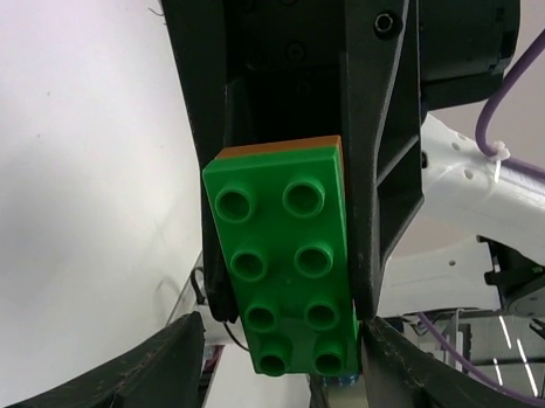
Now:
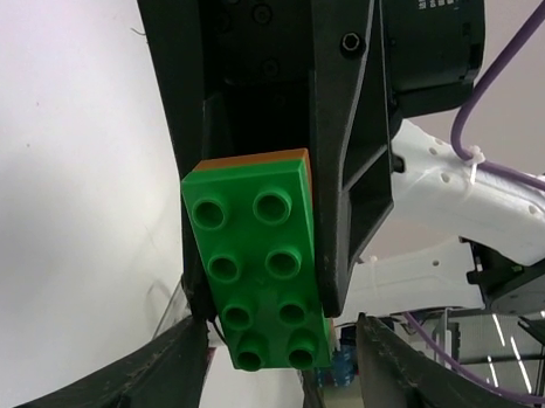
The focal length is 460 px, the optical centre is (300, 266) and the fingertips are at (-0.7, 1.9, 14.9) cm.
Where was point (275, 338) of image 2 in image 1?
[300, 341]
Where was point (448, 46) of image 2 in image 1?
[479, 33]
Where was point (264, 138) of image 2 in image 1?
[287, 123]
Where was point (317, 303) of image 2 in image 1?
[349, 304]
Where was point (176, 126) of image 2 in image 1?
[195, 112]
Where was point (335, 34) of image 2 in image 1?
[369, 12]
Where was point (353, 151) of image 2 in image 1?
[386, 140]
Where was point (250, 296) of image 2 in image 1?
[276, 296]
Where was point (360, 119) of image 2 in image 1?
[394, 106]
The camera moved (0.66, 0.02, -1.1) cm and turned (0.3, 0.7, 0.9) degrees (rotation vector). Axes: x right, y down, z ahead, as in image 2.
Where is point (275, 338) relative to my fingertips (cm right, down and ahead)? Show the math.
Match in image 1: (300, 341)
Lens distortion: small
With the camera's turn undone = (300, 341) rotated by (-0.3, -0.7, -0.9) degrees = (296, 344)
Shift in x = 296 - 275 = 21 px
Pixels from centre = 296 - 300 = -4 px
Depth = (focal length · move right - pixels from centre · move ahead) / shift = (460 · 0.66 - (-4) · (-1.1)) / 21 = (303.6 - 4.4) / 21 = 299.2 / 21 = 14.2 cm
Right of the camera = (x - centre x) · depth / focal length = (275 - 300) · 14.2 / 460 = -0.8 cm
Down from the camera = (y - centre y) · depth / focal length = (338 - 266) · 14.2 / 460 = 2.2 cm
From the fingertips = (right, down, depth) - fingertips = (-0.8, 2.2, 14.2) - (-0.7, 1.9, 14.9) = (-0.1, 0.3, -0.7) cm
Between the fingers? yes
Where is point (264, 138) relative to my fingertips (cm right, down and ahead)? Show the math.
Match in image 1: (287, 123)
Lens distortion: small
With the camera's turn undone = (287, 123) rotated by (-0.3, -0.7, -0.9) degrees = (279, 126)
Shift in x = 279 - 264 = 15 px
Pixels from centre = 279 - 300 = -21 px
Depth = (focal length · move right - pixels from centre · move ahead) / shift = (460 · 0.66 - (-21) · (-1.1)) / 15 = (303.6 - 23.1) / 15 = 280.5 / 15 = 18.7 cm
Right of the camera = (x - centre x) · depth / focal length = (264 - 300) · 18.7 / 460 = -1.5 cm
Down from the camera = (y - centre y) · depth / focal length = (138 - 266) · 18.7 / 460 = -5.2 cm
From the fingertips = (right, down, depth) - fingertips = (-1.5, -5.2, 18.7) - (-0.7, 1.9, 14.9) = (-0.8, -7.1, 3.8) cm
Between the fingers? no
